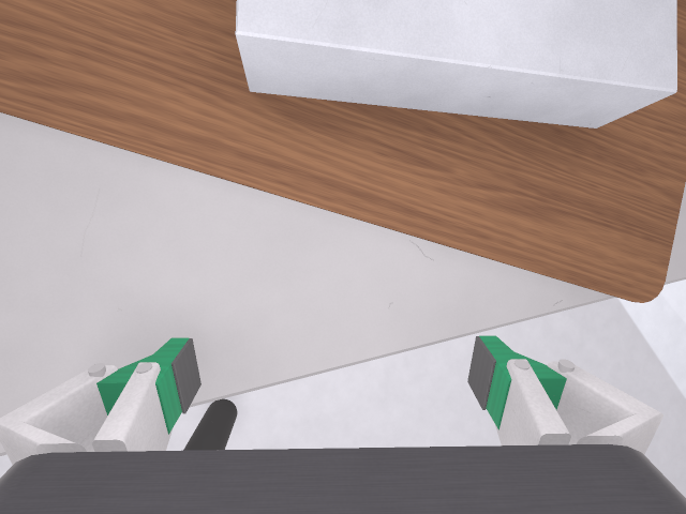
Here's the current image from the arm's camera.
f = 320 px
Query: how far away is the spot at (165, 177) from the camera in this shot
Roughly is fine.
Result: ~14cm
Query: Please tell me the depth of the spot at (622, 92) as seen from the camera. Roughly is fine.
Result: ~14cm
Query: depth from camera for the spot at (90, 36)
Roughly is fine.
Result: ~14cm
